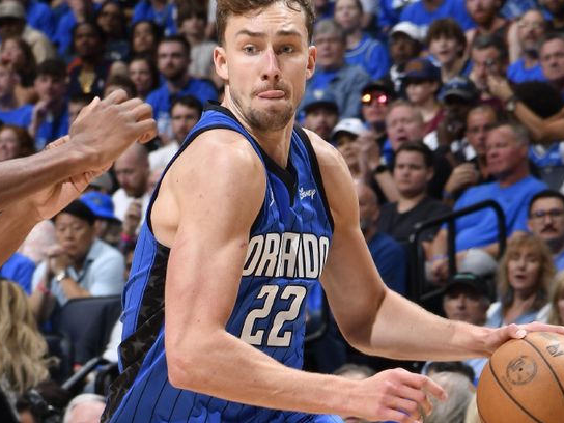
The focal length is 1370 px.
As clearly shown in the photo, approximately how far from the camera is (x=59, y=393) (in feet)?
27.0

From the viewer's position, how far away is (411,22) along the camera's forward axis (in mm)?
12844

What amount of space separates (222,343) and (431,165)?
6320 millimetres

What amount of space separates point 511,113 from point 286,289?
6513 millimetres

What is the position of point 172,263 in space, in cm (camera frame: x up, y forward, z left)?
(-14, 371, 29)

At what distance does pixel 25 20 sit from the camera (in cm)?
1510

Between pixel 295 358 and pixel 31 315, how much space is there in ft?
15.6

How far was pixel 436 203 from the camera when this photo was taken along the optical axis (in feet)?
31.4

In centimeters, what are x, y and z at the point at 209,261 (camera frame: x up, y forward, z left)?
(-13, 368, 19)

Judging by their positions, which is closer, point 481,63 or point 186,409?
point 186,409

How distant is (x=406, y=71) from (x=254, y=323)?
7386mm

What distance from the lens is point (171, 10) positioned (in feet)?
47.6

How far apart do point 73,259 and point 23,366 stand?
1563mm

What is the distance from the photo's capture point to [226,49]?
4109 mm

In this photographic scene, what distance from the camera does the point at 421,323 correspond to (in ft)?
14.4

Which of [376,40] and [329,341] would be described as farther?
[376,40]

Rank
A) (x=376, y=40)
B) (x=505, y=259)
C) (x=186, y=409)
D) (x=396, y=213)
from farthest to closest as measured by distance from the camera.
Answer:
1. (x=376, y=40)
2. (x=396, y=213)
3. (x=505, y=259)
4. (x=186, y=409)

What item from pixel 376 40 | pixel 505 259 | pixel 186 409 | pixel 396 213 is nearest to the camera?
pixel 186 409

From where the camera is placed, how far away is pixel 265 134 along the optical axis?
408cm

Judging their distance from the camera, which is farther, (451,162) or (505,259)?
(451,162)

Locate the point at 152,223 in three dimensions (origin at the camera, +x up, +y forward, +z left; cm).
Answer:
(-3, 401, 38)

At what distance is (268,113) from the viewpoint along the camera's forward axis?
13.2ft

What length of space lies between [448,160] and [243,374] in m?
6.98
